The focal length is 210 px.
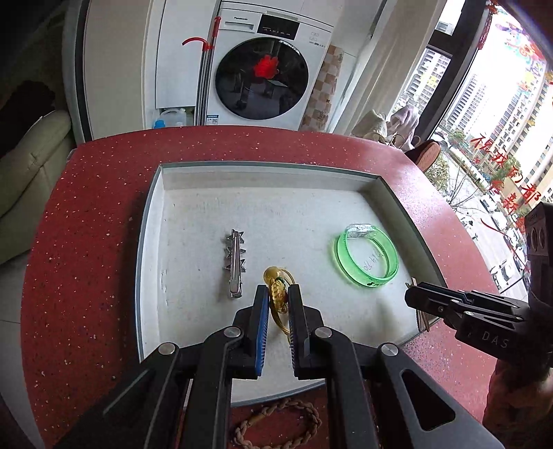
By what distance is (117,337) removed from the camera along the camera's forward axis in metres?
0.117

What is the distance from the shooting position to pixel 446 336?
0.608ft

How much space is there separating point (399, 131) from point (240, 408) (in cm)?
100.9

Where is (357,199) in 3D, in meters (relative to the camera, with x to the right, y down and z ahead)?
(0.110, -0.052, 0.282)

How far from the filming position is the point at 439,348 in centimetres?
17.4

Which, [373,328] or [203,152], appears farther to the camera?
[203,152]

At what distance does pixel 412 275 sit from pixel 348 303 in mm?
111

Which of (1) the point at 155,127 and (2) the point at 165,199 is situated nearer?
(2) the point at 165,199

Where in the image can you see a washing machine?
[265, 68]

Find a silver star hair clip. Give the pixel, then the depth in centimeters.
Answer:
(234, 262), 17.1 centimeters

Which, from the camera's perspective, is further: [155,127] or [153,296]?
[155,127]

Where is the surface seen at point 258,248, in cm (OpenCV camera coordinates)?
(-1.9, 1.1, 19.5)

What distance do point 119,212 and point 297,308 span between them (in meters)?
0.208

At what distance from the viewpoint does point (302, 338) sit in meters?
0.074

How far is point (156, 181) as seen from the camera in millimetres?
174

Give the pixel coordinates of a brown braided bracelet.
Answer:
(276, 424)

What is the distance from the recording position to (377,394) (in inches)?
2.03

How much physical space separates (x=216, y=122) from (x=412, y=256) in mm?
1156

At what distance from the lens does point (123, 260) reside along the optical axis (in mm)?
155

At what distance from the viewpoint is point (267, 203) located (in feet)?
0.762

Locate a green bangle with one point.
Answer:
(366, 257)

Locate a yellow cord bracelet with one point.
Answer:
[276,293]

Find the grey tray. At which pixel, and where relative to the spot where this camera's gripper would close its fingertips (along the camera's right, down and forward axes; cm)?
(149, 220), offset (-10.6, -4.7, 2.2)
